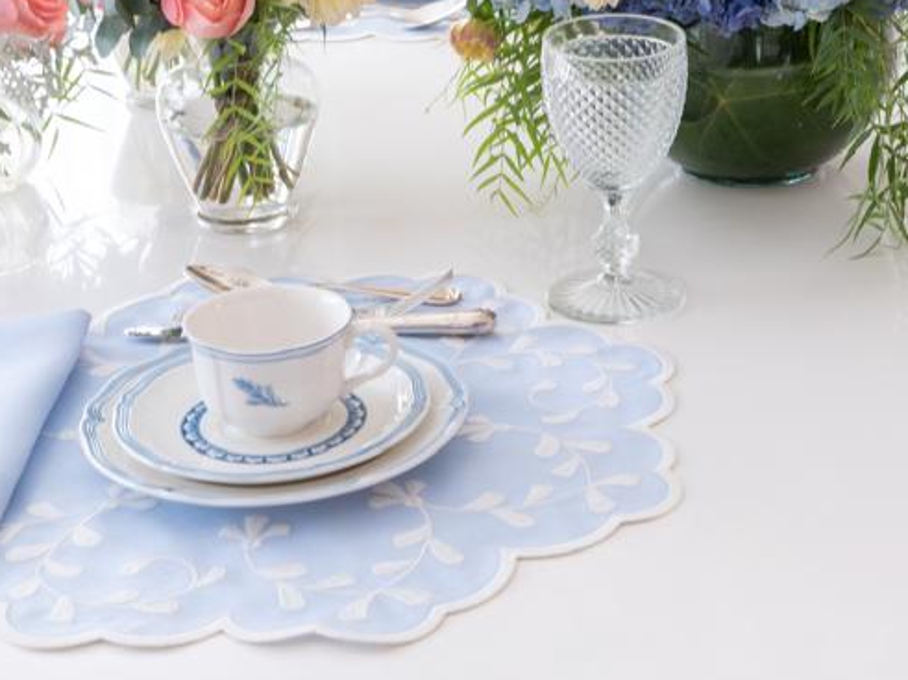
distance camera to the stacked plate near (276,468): 67 in.
